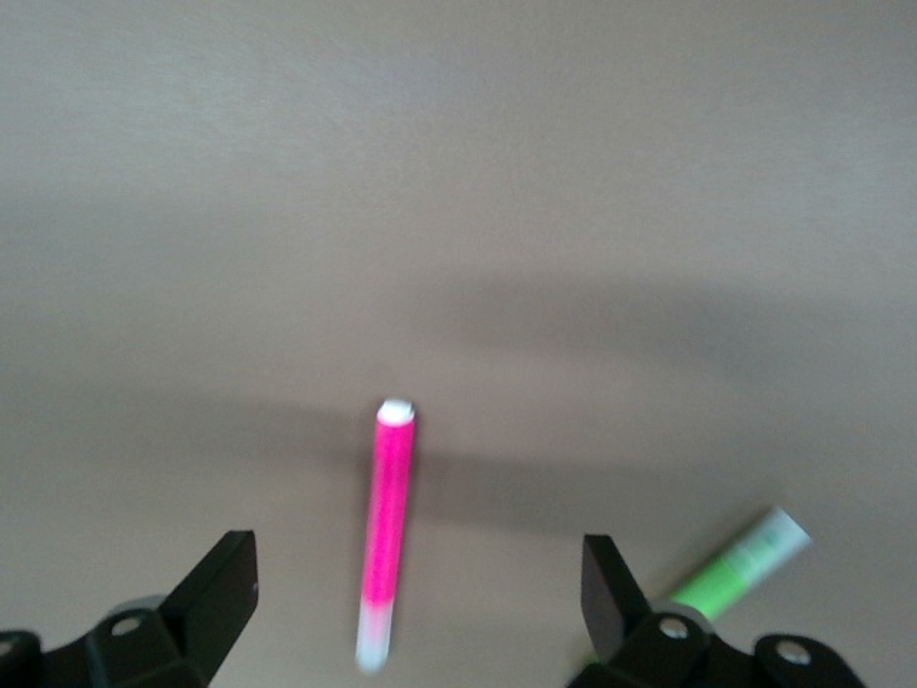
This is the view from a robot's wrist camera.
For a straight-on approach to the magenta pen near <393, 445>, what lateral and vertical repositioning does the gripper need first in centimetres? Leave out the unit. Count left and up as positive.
(+1.8, +0.9)
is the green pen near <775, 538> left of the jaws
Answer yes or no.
No
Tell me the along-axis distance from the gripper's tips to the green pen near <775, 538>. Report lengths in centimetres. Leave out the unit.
7.8
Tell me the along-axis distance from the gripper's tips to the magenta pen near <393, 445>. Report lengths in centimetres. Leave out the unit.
7.5
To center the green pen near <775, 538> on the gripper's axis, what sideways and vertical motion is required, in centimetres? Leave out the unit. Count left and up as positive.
(-15.2, -3.6)
